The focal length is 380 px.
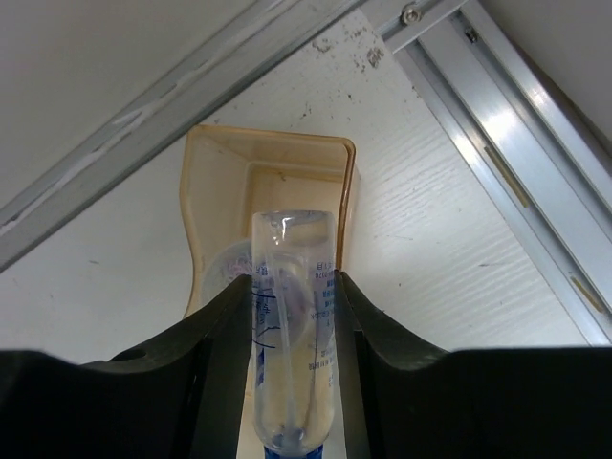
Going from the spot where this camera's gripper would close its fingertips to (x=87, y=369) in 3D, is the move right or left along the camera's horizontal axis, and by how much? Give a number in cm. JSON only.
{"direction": "left", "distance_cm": 1.9}

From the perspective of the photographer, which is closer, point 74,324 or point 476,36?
point 476,36

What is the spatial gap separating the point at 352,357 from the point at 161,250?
202mm

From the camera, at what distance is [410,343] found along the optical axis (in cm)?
7.9

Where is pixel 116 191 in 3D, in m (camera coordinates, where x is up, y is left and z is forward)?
(0.029, 0.135, 0.264)

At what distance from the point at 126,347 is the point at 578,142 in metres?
0.313

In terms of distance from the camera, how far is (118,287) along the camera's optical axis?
26.2 centimetres

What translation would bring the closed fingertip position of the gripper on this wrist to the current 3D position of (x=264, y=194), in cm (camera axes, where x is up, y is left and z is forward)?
(4.3, 2.2, 8.8)

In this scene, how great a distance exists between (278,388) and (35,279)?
0.781 ft

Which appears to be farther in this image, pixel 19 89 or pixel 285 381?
pixel 19 89

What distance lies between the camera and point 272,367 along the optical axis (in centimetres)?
14.0

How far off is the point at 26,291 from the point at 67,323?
4.4 centimetres

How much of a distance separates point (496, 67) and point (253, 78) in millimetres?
153

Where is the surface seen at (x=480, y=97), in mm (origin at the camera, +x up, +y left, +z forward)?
(82, -104, 226)

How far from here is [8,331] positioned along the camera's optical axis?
28.4 cm

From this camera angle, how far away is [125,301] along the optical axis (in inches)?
10.23

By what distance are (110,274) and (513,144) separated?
27.6cm

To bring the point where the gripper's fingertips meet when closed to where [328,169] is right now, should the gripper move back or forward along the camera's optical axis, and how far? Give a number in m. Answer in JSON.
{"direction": "forward", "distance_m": 0.077}

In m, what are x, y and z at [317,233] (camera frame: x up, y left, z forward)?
(-0.001, -0.004, 0.145)

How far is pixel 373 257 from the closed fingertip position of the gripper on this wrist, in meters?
0.085

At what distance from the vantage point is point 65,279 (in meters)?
0.272

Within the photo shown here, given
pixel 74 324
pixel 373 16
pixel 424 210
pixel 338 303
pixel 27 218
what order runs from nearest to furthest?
pixel 338 303 → pixel 424 210 → pixel 373 16 → pixel 74 324 → pixel 27 218

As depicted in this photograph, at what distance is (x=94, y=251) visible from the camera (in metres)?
0.267

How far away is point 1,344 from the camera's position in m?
0.285

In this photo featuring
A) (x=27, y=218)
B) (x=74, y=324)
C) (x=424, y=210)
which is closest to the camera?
(x=424, y=210)

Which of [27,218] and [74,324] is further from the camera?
[27,218]

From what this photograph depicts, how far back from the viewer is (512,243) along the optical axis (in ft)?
0.673
